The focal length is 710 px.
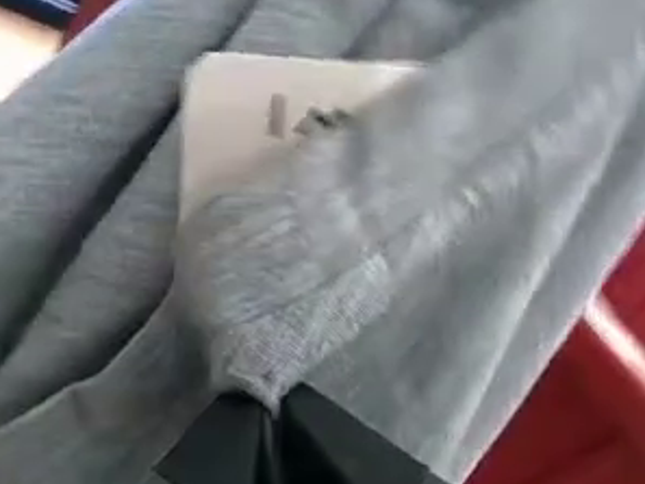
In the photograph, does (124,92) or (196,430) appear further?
(124,92)

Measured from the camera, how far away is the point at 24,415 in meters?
0.118

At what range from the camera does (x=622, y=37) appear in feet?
0.443

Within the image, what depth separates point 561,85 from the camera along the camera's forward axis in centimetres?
13.0

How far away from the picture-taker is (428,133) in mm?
122

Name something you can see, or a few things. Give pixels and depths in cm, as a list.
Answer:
- white label (296, 116): 12.5 cm
- grey T-shirt (253, 370): 9.9 cm

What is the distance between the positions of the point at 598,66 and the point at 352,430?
0.272 feet

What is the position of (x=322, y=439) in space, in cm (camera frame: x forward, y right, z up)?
(8.3, 0.0, -2.3)

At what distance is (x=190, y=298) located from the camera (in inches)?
4.24

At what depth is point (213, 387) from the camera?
0.325ft

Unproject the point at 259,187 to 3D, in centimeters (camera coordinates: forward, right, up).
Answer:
(11.4, -1.0, 0.9)

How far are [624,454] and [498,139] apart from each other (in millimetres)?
166

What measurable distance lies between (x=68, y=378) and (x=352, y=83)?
7.3cm

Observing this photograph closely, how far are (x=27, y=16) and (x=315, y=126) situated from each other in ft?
1.761

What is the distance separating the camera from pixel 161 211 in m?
0.123

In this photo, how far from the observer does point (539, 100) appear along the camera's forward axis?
128 mm

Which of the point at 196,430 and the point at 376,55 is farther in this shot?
the point at 376,55
